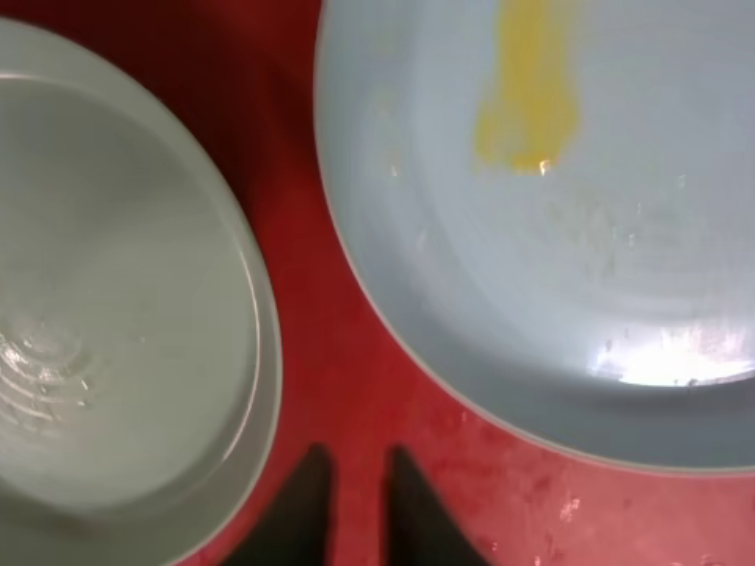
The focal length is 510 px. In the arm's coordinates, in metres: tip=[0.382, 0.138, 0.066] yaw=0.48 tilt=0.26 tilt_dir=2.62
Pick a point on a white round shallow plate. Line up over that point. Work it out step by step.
White round shallow plate: pixel (77, 407)
Where the gripper would land: (386, 344)
Gap right in the image ≈ -0.113 m
Gap up in the image ≈ -0.031 m
Image right, in the arm's axes = (cos(yaw), sin(yaw)) = (cos(0.48), sin(0.48)) = (0.887, 0.462)
Image up, in the arm's axes = (-sin(yaw), cos(yaw)) = (-0.462, 0.887)
Move = gap right · image right + gap up · image up = -0.113 · (0.887, 0.462) + (-0.031) · (-0.462, 0.887) = (-0.086, -0.080) m
Target = tip + move = (0.382, 0.138) + (-0.086, -0.080) = (0.296, 0.058) m
Distance to move = √((-0.086)² + (-0.080)²) = 0.117 m
Lined up to begin with (within 0.02 m)? 0.117 ≥ 0.02, so no
